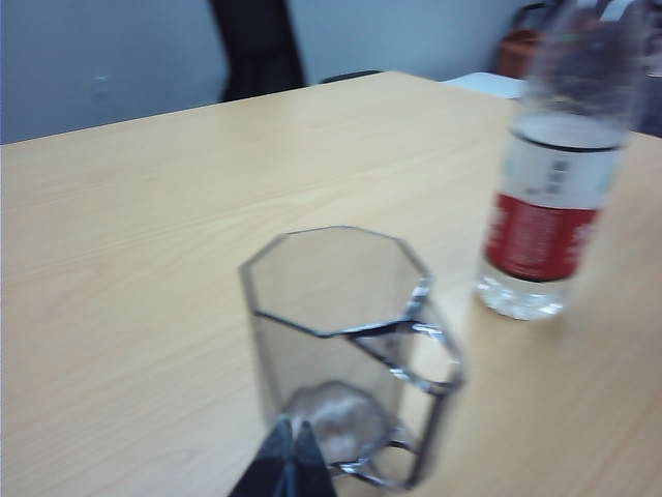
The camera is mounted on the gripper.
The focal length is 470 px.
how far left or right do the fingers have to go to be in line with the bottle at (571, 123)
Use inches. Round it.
My estimate is 5 inches right.
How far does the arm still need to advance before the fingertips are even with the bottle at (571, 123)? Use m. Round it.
0.19 metres in the pointing direction.
